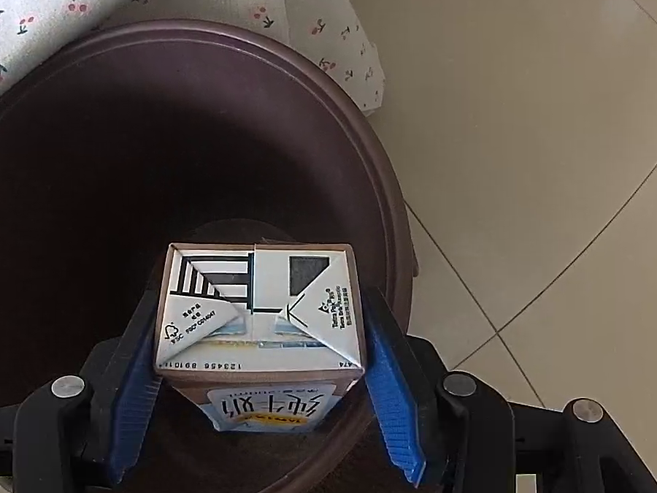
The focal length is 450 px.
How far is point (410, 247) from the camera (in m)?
0.171
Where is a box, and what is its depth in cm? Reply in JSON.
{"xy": [259, 329], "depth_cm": 10.0}
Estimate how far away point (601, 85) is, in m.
0.486
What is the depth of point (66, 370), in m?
0.282
